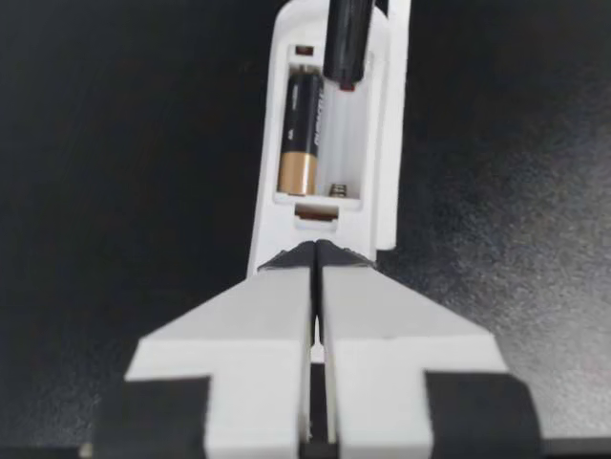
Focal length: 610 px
**is the battery at (304, 91) over 31 millimetres wide
Write 1 for yes and 0 for no.**
0

